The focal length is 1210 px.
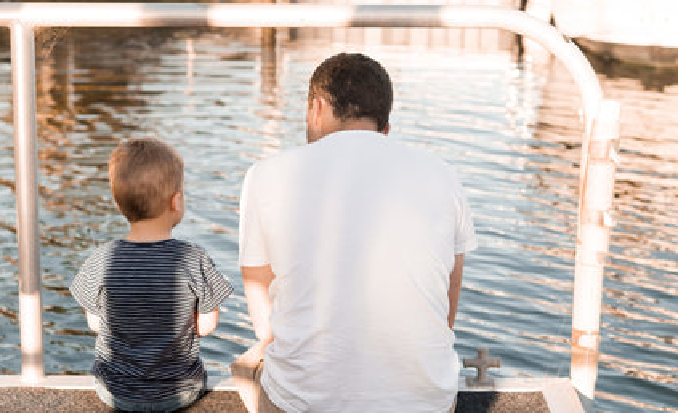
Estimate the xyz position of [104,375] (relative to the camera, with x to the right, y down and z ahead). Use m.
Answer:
(-0.68, 0.49, 3.50)

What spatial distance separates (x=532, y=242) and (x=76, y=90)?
789 cm

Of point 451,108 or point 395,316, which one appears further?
point 451,108

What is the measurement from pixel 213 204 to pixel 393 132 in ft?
10.9

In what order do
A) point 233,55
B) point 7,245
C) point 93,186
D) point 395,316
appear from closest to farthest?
1. point 395,316
2. point 7,245
3. point 93,186
4. point 233,55

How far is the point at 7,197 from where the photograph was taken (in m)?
10.0

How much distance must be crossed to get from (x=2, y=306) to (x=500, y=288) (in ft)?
10.7

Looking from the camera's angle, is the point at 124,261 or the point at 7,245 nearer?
the point at 124,261

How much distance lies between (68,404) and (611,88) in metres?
14.1

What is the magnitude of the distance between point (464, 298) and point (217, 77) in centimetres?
915

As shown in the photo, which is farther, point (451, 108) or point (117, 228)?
point (451, 108)

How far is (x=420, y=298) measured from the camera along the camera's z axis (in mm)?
3001

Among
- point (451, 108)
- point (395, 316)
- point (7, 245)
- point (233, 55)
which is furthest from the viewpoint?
point (233, 55)

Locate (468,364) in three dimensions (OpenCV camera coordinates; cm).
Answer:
(39, 47, 362)

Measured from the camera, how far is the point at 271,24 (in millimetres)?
3412

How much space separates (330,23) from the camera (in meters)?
3.47

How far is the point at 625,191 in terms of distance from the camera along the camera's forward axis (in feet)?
34.6

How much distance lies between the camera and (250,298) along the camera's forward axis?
10.8 ft

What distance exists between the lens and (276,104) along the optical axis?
1447 cm

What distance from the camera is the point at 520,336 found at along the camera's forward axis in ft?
24.0

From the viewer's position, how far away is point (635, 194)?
34.2ft

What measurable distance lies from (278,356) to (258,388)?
0.23 m

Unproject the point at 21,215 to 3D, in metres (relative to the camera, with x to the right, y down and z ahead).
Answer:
(-0.92, 0.03, 3.49)
